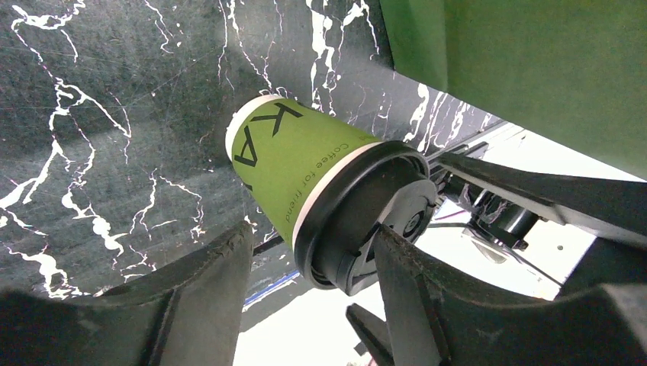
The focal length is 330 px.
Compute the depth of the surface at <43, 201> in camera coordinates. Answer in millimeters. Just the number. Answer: 168
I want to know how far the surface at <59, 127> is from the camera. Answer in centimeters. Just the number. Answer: 15.5
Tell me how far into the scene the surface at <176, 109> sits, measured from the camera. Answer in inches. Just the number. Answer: 7.4
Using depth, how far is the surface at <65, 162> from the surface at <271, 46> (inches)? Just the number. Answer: 5.1
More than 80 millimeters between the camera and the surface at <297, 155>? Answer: Yes
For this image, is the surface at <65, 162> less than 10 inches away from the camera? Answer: Yes
